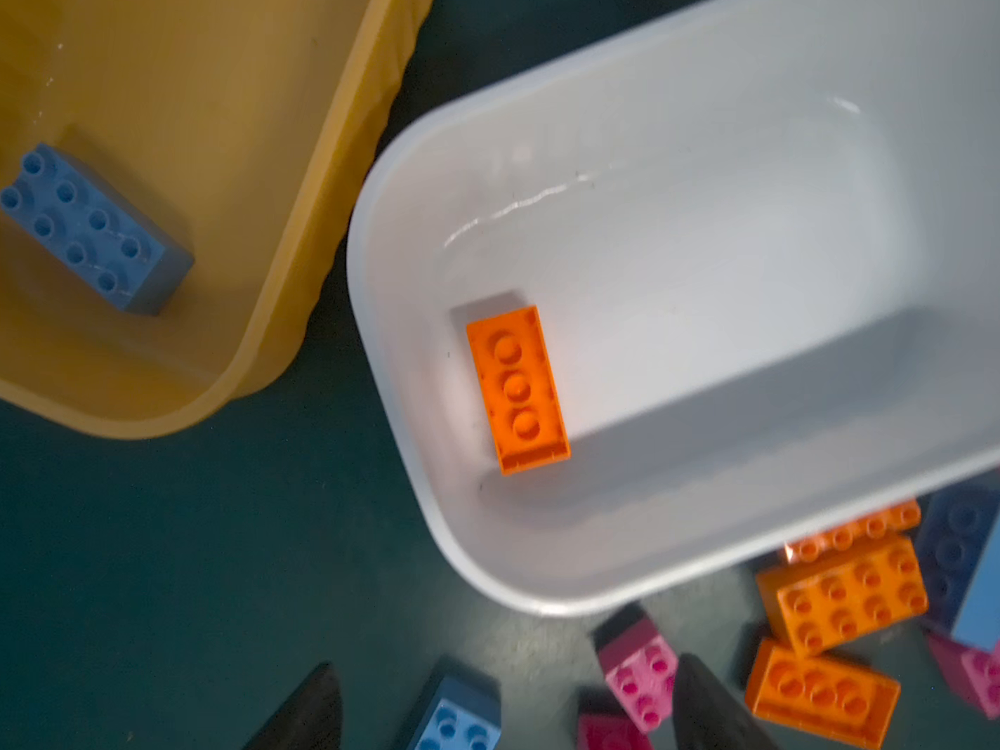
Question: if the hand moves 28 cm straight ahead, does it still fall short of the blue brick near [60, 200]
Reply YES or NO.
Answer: NO

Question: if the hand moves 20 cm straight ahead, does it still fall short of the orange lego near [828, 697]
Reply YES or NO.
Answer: NO

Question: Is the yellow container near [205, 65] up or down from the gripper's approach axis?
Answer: up

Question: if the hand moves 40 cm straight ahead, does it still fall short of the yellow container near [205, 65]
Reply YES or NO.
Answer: NO

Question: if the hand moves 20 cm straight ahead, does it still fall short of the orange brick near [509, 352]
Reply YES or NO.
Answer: NO

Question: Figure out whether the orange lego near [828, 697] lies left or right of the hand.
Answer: right

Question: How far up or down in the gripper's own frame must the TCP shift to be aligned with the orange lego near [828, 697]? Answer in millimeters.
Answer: down: 123

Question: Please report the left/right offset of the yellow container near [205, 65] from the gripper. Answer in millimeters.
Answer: left: 127

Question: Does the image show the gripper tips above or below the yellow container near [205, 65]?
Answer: below

